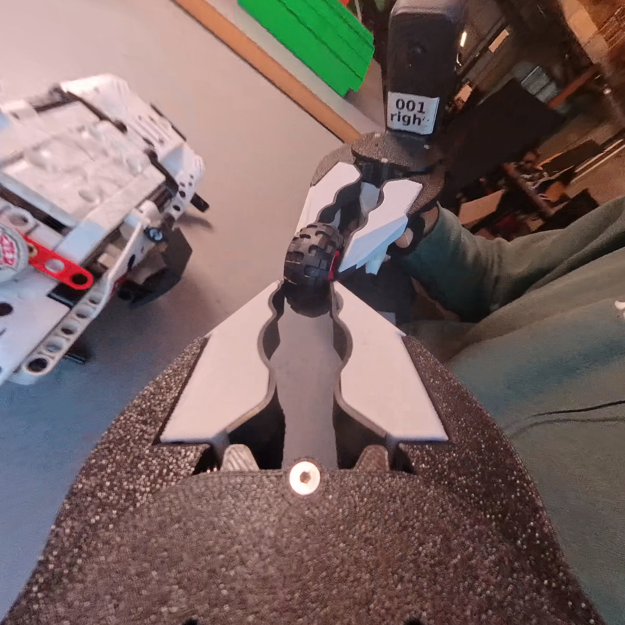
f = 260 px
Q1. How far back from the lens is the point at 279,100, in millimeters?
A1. I'd estimate 480 mm.

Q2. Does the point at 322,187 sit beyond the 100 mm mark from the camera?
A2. Yes

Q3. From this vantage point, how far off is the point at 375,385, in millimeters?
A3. It's about 77 mm away.

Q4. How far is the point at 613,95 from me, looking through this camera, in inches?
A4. Around 167.0 in.

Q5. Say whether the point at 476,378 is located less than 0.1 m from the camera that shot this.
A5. No

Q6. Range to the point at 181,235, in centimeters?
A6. That's 12.6 cm.

